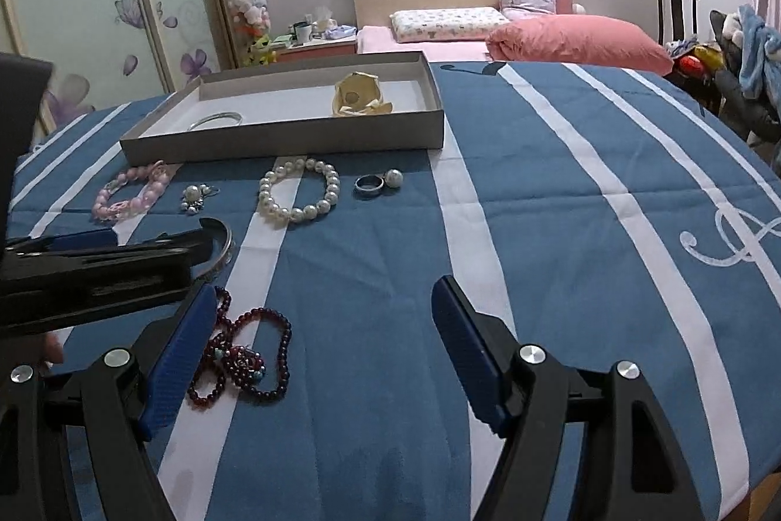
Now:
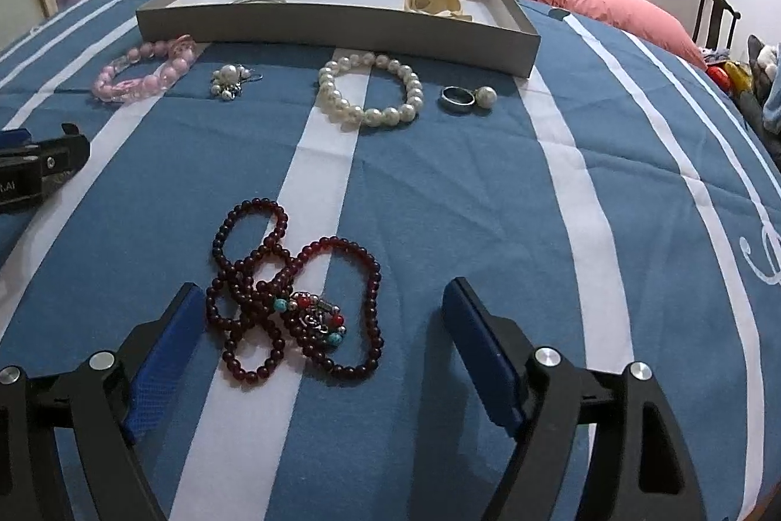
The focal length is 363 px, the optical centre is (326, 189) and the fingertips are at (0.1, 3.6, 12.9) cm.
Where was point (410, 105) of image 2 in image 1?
[325, 200]
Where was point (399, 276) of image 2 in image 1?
[306, 331]
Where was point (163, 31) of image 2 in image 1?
[142, 158]
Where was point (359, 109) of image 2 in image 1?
[286, 210]
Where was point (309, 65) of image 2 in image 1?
[255, 176]
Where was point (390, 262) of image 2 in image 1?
[300, 322]
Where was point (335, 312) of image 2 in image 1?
[257, 357]
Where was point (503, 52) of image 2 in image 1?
[412, 133]
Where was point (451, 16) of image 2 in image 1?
[369, 109]
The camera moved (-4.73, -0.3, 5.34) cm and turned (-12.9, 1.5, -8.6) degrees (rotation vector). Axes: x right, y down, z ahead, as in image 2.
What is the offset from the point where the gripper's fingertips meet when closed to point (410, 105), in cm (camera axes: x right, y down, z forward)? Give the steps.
Same point in image 1: (325, 200)
Lens distortion: small
With the camera's turn undone = (325, 200) rotated by (12.9, -1.5, 8.6) degrees = (320, 117)
Disparity in x = 320 − 410 = -90 px
Pixels from centre = 320 − 326 = -6 px
Depth = (focal length × move right − pixels from centre × move ahead) / disparity = (363 × (-4.73) − (-6) × 5.34) / (-90) = (-1716.99 − (-32.04)) / (-90) = -1684.95 / (-90) = 18.7 cm
Right of the camera ≈ 4.5 cm
Down from the camera ≈ -4.5 cm
Offset = (right, down, depth) − fingertips = (4.5, -4.5, 18.7) − (0.1, 3.6, 12.9) = (4.4, -8.1, 5.8) cm
Between the fingers? no
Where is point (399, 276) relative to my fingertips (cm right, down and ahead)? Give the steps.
Same point in image 1: (306, 331)
Lens distortion: small
With the camera's turn undone = (306, 331) rotated by (12.9, -1.5, 8.6) degrees = (284, 239)
Disparity in x = 284 − 399 = -115 px
Pixels from centre = 284 − 326 = -42 px
Depth = (focal length × move right − pixels from centre × move ahead) / disparity = (363 × (-4.73) − (-42) × 5.34) / (-115) = (-1716.99 − (-224.28)) / (-115) = -1492.71 / (-115) = 13.0 cm
Right of the camera = (x − centre x) × depth / focal length = (399 − 326) × 13.0 / 363 = 2.6 cm
Down from the camera = (y − centre y) × depth / focal length = (276 − 189) × 13.0 / 363 = 3.1 cm
Offset = (right, down, depth) − fingertips = (2.6, 3.1, 13.0) − (0.1, 3.6, 12.9) = (2.5, -0.5, 0.1) cm
Between the fingers? maybe
